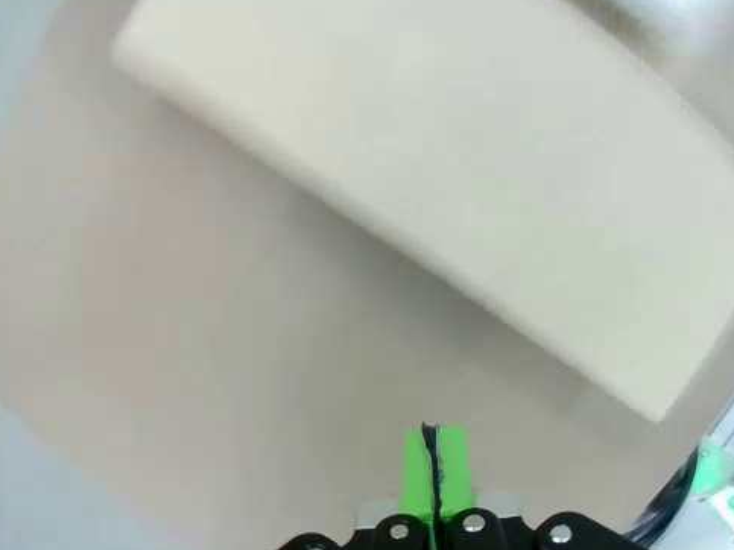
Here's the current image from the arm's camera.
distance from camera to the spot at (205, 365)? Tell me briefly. That's 15.0 inches.
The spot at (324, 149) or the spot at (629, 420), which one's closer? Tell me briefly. The spot at (324, 149) is closer to the camera.
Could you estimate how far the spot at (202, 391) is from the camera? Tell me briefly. I'd say 15.1 inches.
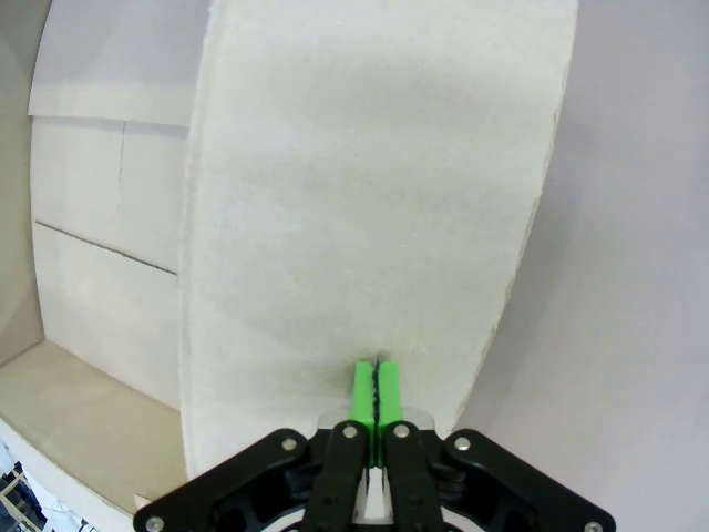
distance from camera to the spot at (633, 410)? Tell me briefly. That's 8.4 inches.
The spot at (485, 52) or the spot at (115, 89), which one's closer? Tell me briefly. The spot at (485, 52) is closer to the camera.
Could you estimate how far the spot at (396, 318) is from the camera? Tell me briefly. I'd say 4.9 inches.
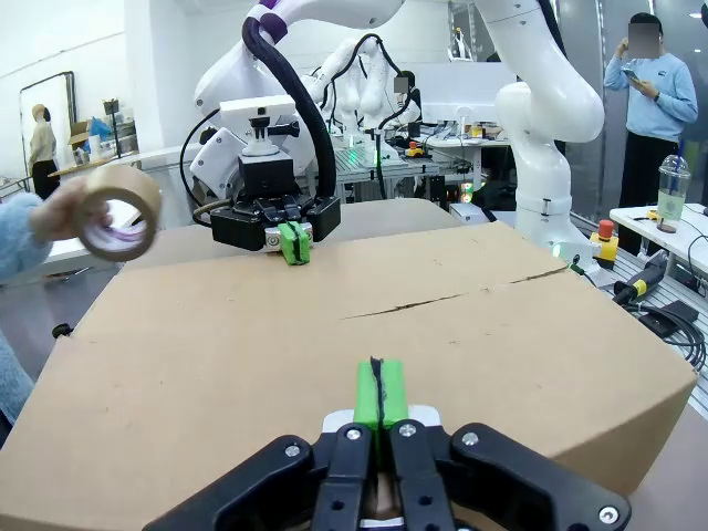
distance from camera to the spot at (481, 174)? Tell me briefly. That's 100.7 inches.
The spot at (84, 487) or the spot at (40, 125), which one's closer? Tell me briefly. The spot at (84, 487) is closer to the camera.
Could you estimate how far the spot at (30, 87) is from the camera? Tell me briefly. I'd say 150.2 inches.
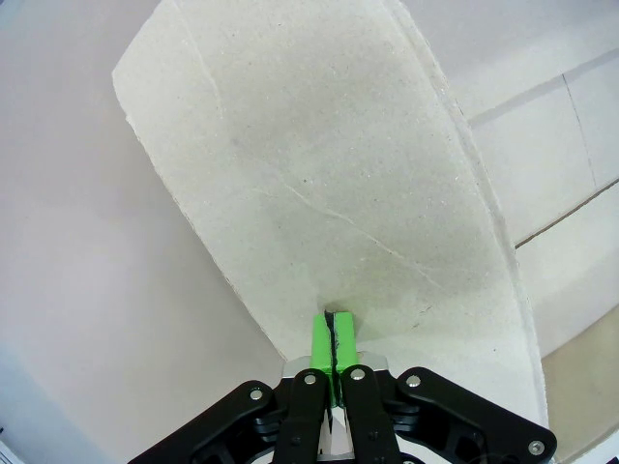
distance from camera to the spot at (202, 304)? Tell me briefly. That's 9.5 inches.
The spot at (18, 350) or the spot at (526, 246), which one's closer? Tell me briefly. The spot at (526, 246) is closer to the camera.
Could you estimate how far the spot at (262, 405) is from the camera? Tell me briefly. I'd say 3.5 inches.
